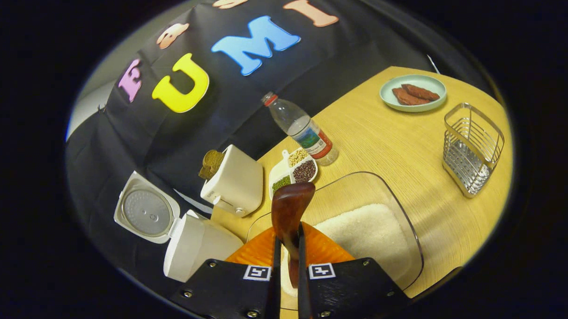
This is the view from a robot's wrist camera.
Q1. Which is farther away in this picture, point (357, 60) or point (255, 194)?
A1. Point (357, 60)

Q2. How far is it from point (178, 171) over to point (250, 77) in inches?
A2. 28.9 inches

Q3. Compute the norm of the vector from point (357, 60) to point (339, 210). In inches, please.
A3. 29.7 inches

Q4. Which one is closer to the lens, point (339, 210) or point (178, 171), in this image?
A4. Point (339, 210)

